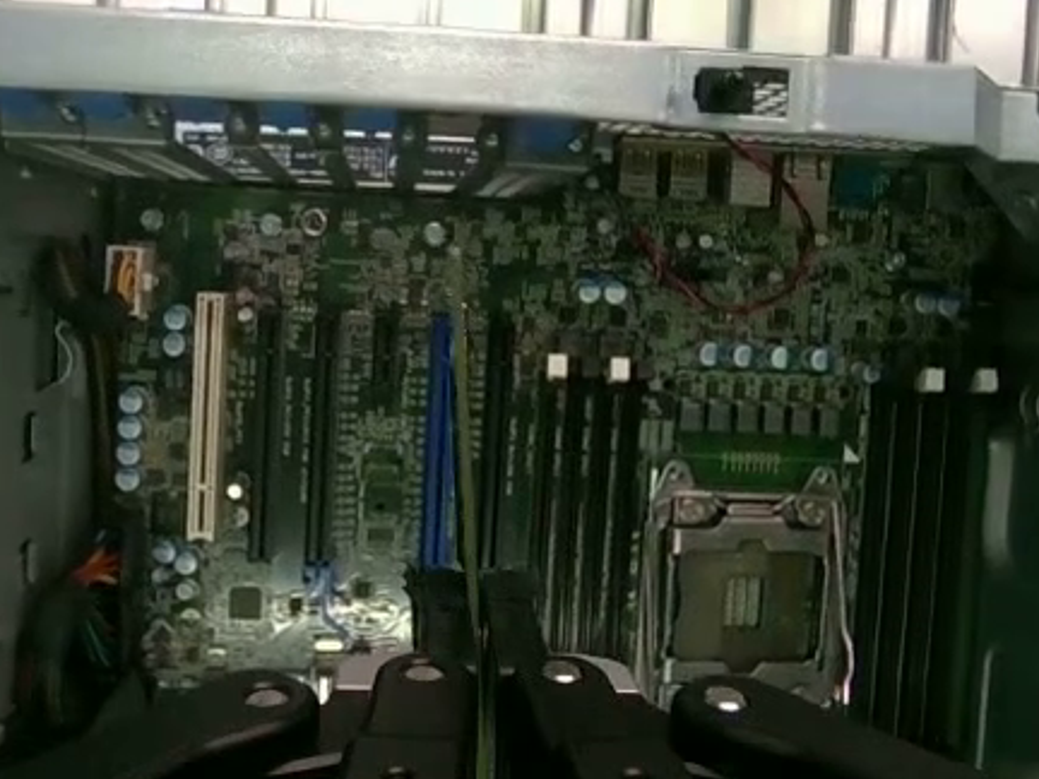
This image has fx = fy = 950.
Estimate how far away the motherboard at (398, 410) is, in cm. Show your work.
True size ≈ 27.3 cm
Edge pixels: (118, 404), (865, 420)
Size in pixels = sqrt((865 - 118)^2 + (420 - 404)^2) = 747 px
Depth = focal length * true size / size in pixels = 950 * 27.3 / 747 = 34.7 cm
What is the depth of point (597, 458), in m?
0.347
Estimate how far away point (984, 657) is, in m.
0.352
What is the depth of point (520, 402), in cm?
34.5
